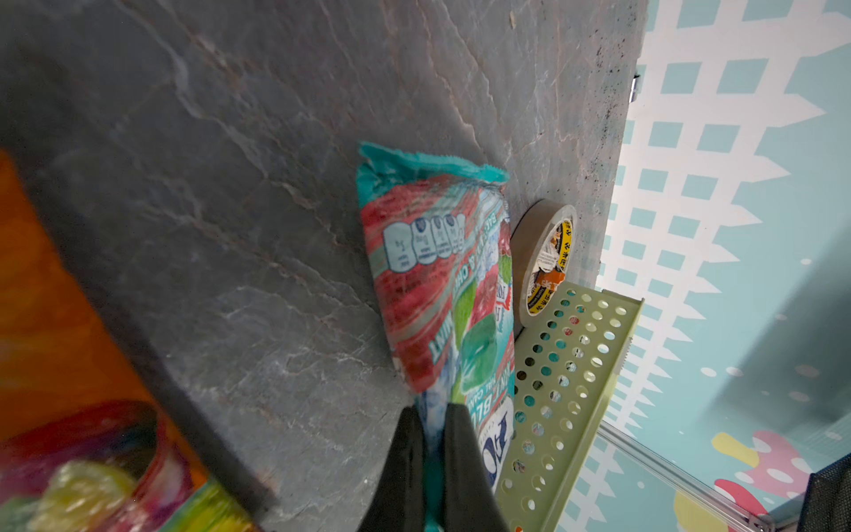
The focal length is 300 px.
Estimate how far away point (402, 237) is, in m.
0.086
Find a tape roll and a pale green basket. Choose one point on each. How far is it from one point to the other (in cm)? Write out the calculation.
Tape roll: pixel (539, 226), depth ≈ 21.9 cm
Pale green basket: pixel (568, 366), depth ≈ 26.2 cm
Difference in the image plane ≈ 11.9 cm
Depth difference = 26.2 − 21.9 = 4.3 cm
Distance = √(difference in the image plane² + depth difference²) = √(11.9² + 4.3²) = 12.7 cm
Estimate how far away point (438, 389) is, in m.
0.084
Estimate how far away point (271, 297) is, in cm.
10.1
